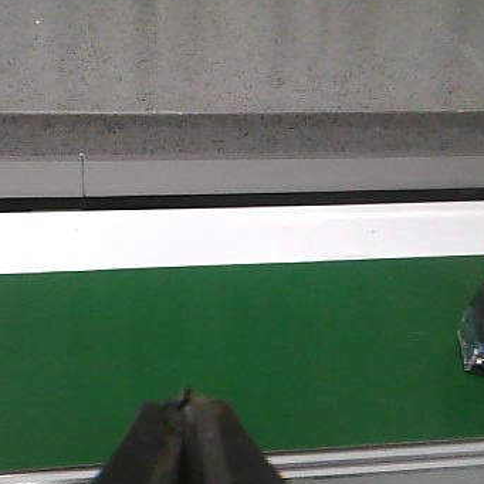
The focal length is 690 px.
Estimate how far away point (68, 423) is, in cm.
35.3
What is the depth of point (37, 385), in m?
0.371
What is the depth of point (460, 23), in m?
0.737
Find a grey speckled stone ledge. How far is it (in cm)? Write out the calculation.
Location: (437, 134)
Edges: (180, 114), (180, 155)
Size in the image = 155 − 114 = 41 px
Real size ≈ 3.5 cm
Distance from the camera = focal length × real size ÷ size in the image = 690 × 3.5 ÷ 41 = 58.9 cm
